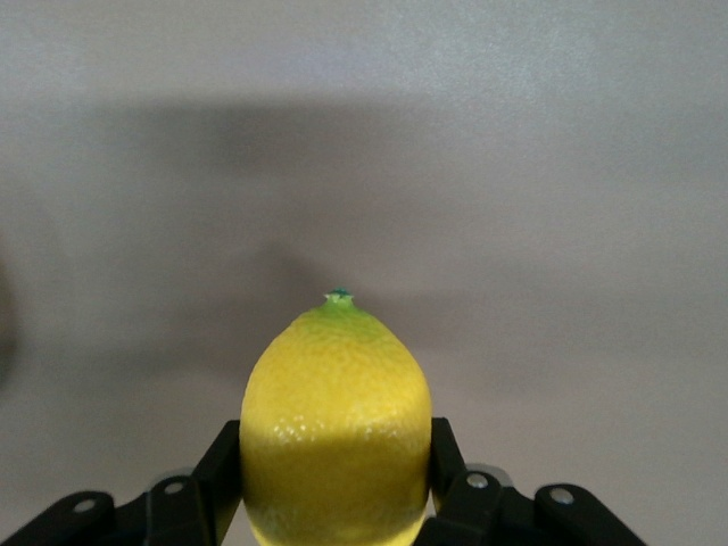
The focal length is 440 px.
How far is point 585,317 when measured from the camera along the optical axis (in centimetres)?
23.6

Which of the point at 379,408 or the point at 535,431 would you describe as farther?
the point at 535,431

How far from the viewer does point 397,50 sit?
189 mm

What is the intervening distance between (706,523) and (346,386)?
1.052ft

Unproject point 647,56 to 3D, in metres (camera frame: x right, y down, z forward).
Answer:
(0.121, -0.094, 0.188)

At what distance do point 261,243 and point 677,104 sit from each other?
0.204 metres

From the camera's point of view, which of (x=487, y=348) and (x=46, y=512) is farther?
(x=487, y=348)

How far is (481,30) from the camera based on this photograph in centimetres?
18.5

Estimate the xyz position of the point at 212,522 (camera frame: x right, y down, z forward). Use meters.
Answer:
(-0.041, 0.067, 0.117)

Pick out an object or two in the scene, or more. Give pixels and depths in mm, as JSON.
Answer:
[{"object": "small oval bright yellow lemon", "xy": [336, 427], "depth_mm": 113}]

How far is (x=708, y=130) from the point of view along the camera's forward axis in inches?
7.83

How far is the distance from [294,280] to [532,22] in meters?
0.160

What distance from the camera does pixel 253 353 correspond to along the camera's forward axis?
9.73 inches

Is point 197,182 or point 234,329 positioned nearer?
point 197,182

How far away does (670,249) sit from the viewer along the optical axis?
22.1 cm

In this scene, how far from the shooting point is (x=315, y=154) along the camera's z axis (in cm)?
20.6

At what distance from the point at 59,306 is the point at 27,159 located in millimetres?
78

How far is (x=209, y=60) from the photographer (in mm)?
191
